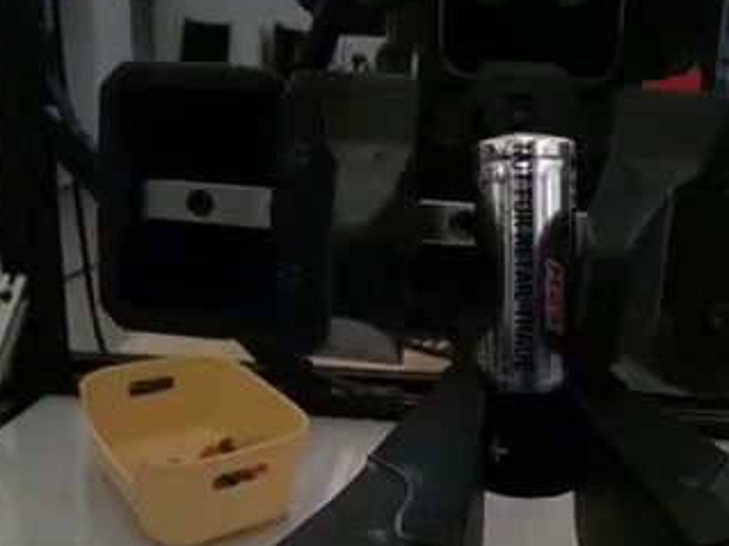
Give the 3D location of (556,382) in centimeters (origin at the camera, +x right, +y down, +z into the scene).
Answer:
(2.5, 1.4, 9.3)

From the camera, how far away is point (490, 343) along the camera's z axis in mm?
95

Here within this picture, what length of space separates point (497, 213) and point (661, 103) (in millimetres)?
62

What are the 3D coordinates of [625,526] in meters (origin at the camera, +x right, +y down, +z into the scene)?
(0.026, 0.026, 0.072)

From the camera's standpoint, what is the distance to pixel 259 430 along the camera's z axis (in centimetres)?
52.6

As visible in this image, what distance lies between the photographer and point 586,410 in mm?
87

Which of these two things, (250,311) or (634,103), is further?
(250,311)

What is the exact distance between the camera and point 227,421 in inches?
22.06

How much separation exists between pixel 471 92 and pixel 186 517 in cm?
33.3

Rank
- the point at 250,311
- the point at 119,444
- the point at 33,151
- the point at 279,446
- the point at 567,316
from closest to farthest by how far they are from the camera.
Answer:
the point at 567,316
the point at 250,311
the point at 279,446
the point at 119,444
the point at 33,151

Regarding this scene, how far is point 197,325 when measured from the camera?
168 millimetres

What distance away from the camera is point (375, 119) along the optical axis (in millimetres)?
142

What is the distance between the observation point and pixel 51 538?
1.457ft

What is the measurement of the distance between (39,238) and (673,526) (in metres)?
0.602

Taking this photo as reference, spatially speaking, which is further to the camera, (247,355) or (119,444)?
(247,355)

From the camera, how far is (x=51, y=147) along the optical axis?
57.7 centimetres

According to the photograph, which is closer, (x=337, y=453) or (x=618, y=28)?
(x=618, y=28)

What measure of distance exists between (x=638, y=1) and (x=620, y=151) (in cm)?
5.5

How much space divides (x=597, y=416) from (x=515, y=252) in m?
0.023

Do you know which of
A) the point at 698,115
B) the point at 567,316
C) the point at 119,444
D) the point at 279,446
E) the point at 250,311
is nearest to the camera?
the point at 567,316

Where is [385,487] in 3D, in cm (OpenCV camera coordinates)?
(0.2, 2.0, 7.0)

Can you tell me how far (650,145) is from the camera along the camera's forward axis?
13.1 centimetres

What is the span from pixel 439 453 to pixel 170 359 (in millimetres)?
503
